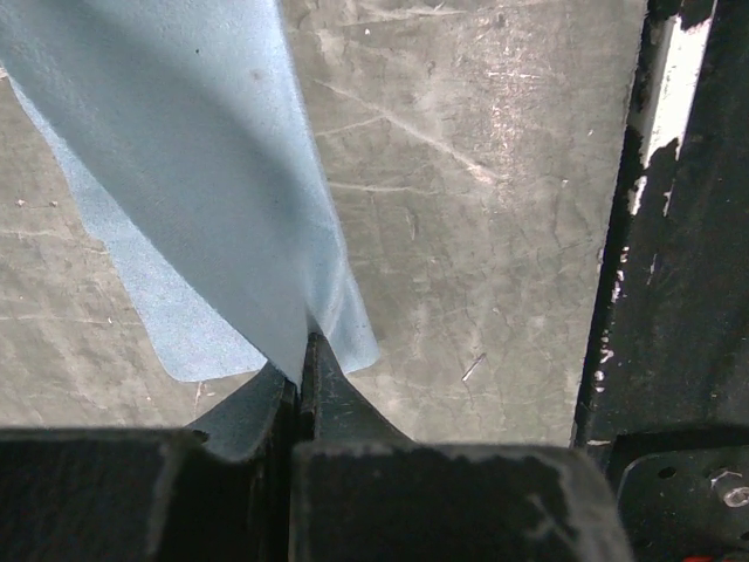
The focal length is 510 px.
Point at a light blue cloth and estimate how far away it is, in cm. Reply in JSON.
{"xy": [156, 79], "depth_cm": 12.2}
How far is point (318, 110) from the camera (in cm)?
12.5
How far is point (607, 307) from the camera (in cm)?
15.4
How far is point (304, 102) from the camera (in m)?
0.124
